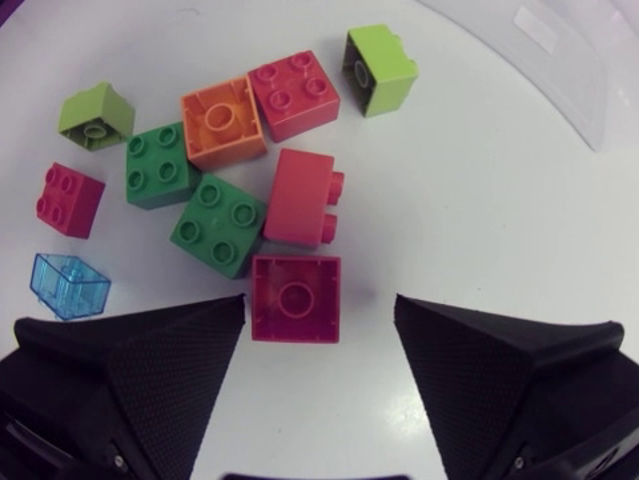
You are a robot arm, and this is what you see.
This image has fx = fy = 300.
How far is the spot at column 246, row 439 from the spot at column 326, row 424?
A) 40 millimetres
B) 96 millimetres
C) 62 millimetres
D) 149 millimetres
A
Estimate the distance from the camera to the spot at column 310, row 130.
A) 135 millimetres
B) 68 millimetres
A
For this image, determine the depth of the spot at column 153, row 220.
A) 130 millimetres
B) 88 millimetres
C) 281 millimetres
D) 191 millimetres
A
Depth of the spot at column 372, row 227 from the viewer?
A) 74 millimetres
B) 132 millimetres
B
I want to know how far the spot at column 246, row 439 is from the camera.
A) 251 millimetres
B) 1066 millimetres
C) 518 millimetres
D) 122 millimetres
D
